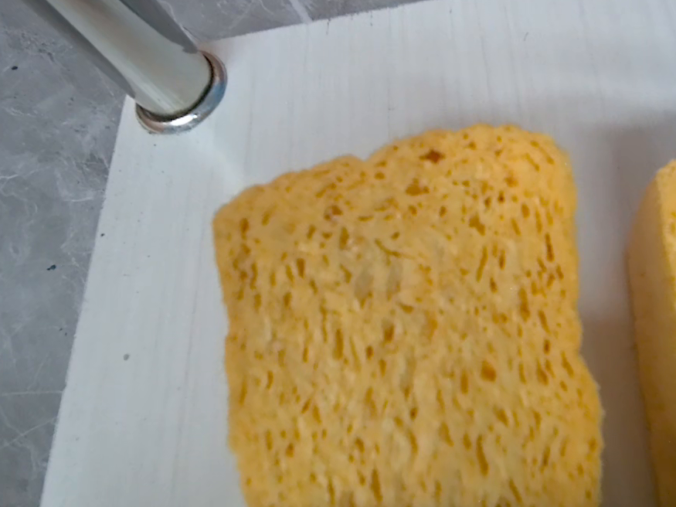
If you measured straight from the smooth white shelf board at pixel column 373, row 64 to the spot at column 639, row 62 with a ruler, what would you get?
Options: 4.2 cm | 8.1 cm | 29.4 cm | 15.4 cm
8.1 cm
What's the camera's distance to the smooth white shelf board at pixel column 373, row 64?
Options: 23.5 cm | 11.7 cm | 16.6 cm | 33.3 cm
16.6 cm
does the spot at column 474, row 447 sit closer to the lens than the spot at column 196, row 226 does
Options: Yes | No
Yes
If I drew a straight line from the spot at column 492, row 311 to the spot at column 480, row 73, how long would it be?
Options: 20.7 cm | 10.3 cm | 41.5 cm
10.3 cm
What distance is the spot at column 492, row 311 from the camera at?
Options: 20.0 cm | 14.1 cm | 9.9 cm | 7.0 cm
7.0 cm
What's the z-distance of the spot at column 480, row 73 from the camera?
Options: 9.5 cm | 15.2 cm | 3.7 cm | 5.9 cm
15.2 cm
